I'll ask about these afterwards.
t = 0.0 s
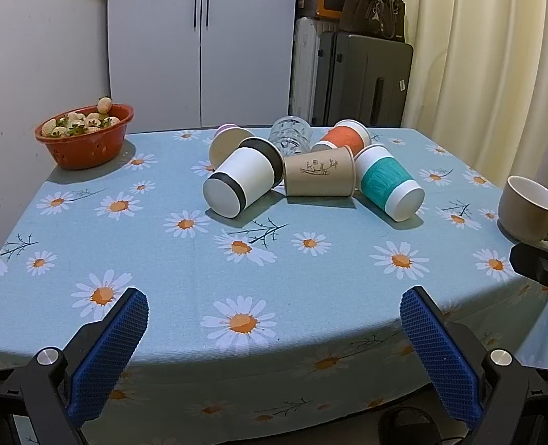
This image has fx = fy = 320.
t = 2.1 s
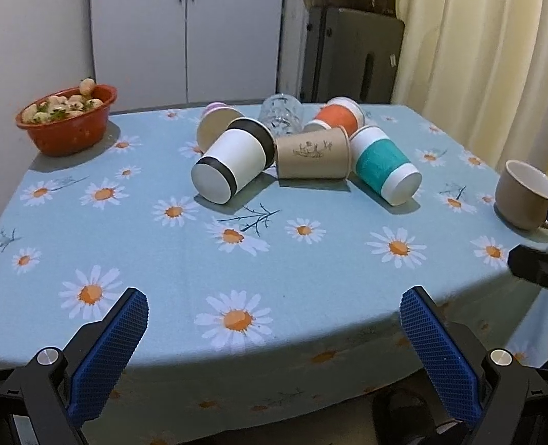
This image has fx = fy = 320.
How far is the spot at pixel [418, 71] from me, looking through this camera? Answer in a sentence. The camera sees the spot at pixel [418, 71] at a depth of 1162 mm.
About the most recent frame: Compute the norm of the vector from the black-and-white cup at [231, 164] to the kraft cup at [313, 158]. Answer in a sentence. The distance of the black-and-white cup at [231, 164] from the kraft cup at [313, 158] is about 101 mm.
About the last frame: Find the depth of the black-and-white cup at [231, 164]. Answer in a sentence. The z-distance from the camera to the black-and-white cup at [231, 164] is 331 mm.
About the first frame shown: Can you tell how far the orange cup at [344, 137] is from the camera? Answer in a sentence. The orange cup at [344, 137] appears at a camera distance of 469 mm.
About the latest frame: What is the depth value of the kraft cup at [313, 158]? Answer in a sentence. The distance from the camera to the kraft cup at [313, 158] is 371 mm.
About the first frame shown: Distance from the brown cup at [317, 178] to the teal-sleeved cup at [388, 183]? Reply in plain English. Straight-line distance, the teal-sleeved cup at [388, 183] to the brown cup at [317, 178]: 89 mm.
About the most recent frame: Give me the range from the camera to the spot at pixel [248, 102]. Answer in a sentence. The camera is separated from the spot at pixel [248, 102] by 1717 mm.
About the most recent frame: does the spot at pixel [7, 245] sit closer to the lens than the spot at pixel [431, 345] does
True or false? False
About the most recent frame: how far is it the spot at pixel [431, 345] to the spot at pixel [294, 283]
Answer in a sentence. The distance of the spot at pixel [431, 345] from the spot at pixel [294, 283] is about 195 mm.
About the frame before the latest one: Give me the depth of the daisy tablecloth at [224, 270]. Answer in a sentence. The distance from the camera to the daisy tablecloth at [224, 270] comes out to 303 mm.
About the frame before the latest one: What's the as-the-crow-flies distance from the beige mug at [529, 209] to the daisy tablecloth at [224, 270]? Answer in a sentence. The estimated distance from the daisy tablecloth at [224, 270] to the beige mug at [529, 209] is 390 mm.
